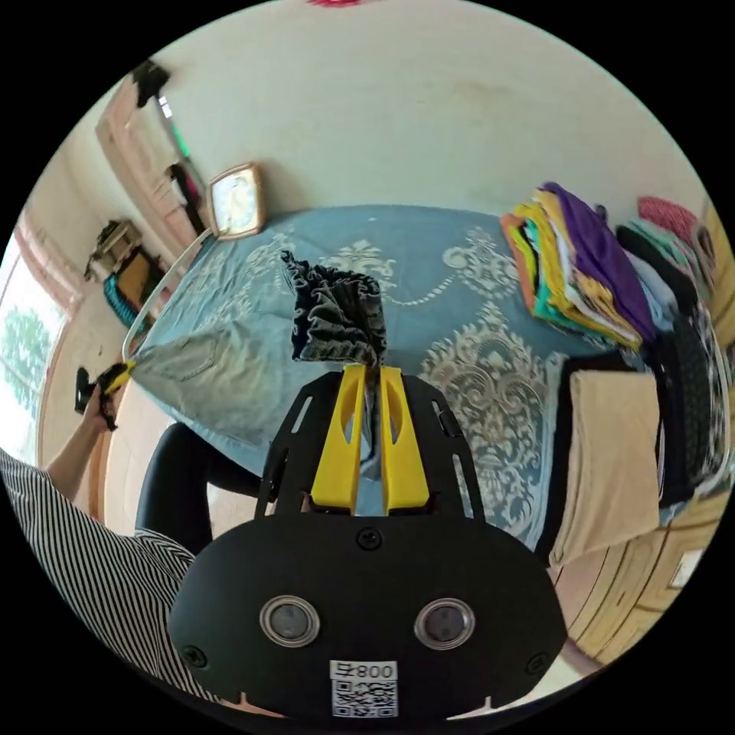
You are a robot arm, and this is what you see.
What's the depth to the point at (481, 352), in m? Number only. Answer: 0.458
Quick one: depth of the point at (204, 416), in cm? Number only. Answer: 48.8
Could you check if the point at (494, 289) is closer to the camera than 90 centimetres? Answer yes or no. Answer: Yes
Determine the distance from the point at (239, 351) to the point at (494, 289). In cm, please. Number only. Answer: 76.0
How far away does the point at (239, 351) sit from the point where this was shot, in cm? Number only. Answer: 55.8
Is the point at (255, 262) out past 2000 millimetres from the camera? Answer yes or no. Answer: No
